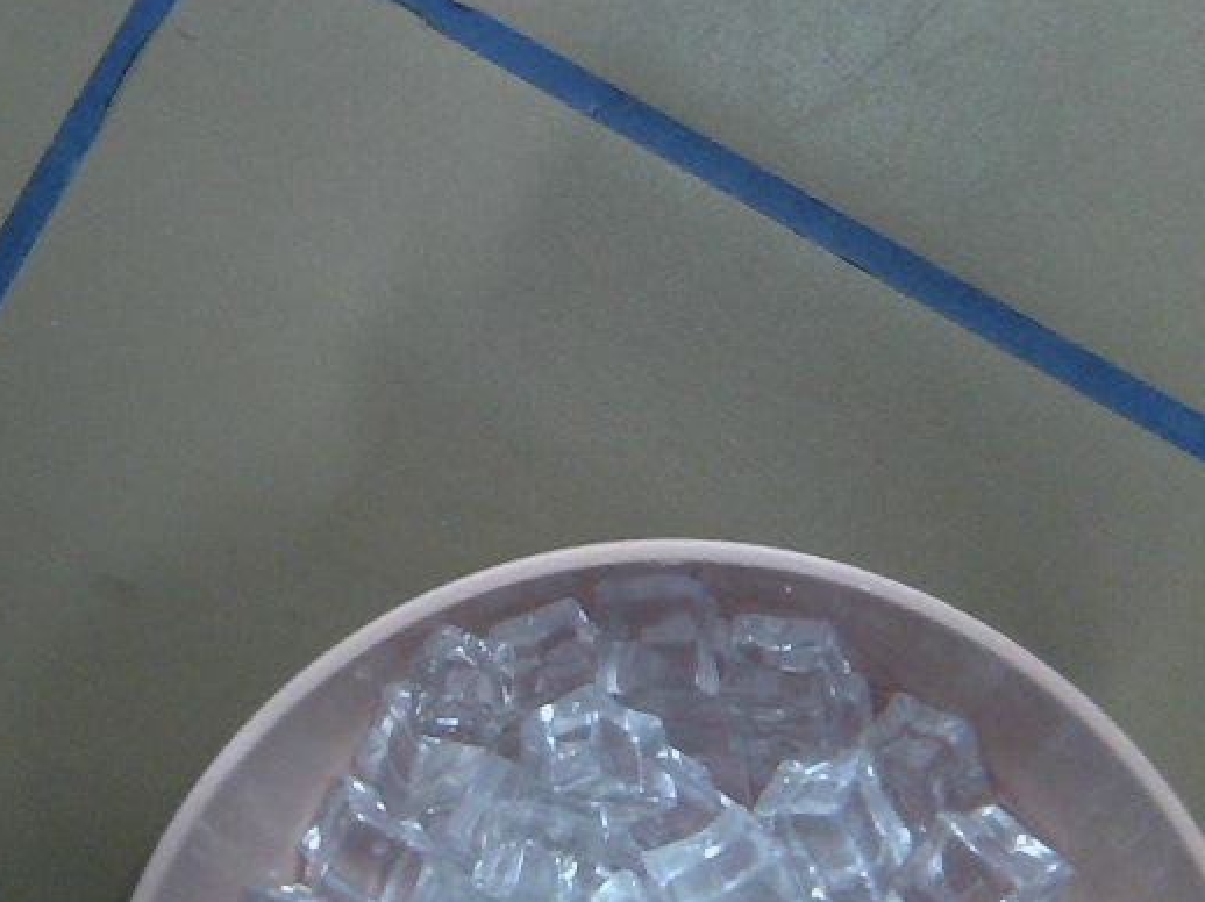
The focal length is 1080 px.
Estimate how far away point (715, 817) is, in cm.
22.0
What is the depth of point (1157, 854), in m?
0.185
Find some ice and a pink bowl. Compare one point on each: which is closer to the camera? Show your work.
Ice: pixel (829, 810), depth ~ 21.8 cm
Pink bowl: pixel (1082, 786), depth ~ 19.4 cm
Depths: 19.4 < 21.8
Closer: pink bowl
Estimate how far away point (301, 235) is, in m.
0.282
